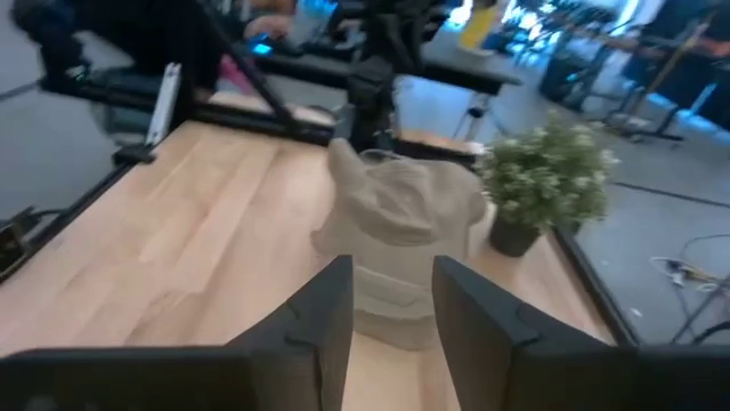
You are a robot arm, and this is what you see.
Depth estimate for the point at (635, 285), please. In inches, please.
~80.5 inches
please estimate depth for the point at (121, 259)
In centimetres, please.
~43.9 centimetres
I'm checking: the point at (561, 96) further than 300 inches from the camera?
nope
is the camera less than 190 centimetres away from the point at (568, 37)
nope
